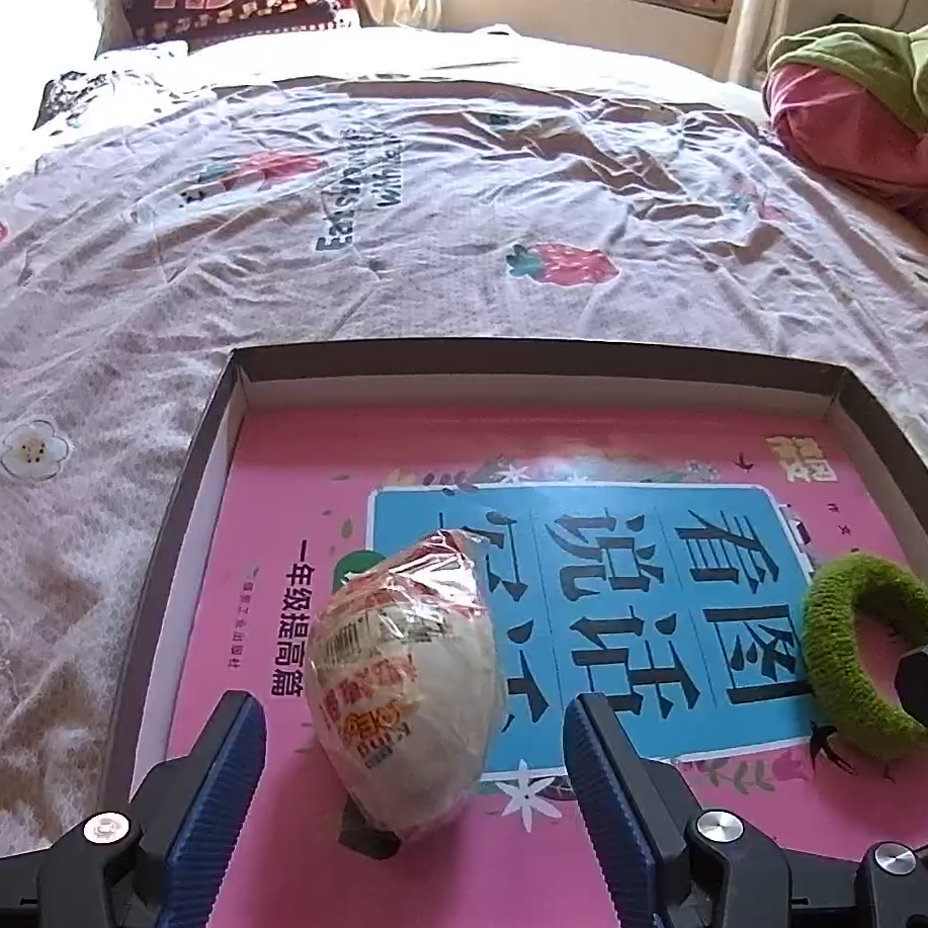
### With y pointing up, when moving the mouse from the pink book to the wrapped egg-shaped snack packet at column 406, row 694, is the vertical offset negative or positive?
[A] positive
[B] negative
[A] positive

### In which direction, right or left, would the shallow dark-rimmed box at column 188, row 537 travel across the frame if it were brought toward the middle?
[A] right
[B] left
[A] right

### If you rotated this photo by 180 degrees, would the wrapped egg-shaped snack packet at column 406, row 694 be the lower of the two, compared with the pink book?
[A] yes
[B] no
[A] yes

